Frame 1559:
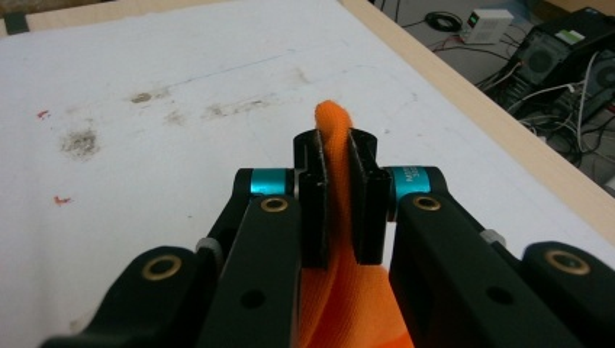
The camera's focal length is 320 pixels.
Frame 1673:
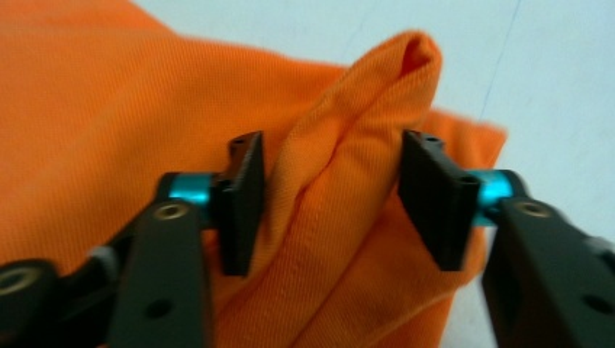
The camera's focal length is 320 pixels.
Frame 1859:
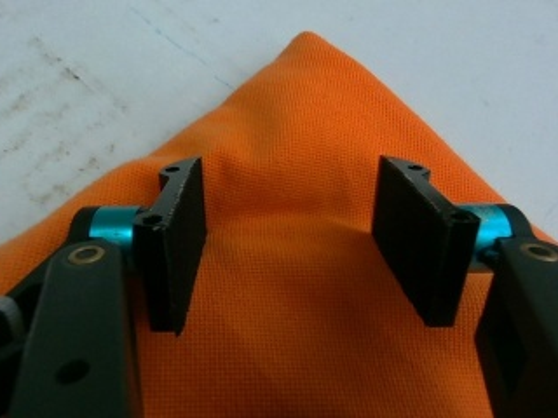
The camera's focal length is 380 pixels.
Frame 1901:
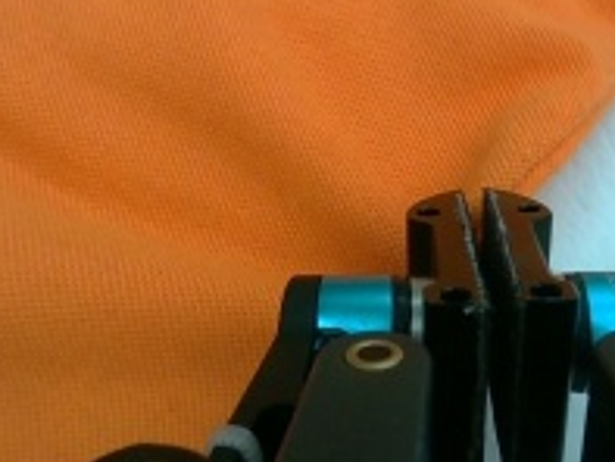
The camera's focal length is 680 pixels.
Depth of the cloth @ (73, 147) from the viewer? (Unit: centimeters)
13
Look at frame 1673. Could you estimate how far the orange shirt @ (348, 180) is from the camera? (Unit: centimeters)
11
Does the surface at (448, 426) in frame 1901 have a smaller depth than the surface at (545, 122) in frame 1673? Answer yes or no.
yes
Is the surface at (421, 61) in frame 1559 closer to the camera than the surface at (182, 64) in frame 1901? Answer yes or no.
no
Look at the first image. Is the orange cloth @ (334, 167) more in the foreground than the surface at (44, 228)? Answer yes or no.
yes
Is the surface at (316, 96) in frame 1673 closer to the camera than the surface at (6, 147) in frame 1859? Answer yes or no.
no
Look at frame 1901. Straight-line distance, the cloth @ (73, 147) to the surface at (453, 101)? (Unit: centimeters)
7
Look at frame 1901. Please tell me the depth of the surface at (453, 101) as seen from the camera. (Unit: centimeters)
13
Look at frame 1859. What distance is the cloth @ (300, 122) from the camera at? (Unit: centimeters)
10
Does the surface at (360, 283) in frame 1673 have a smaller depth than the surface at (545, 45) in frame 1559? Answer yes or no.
yes
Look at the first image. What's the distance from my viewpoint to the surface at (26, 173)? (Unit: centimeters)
24
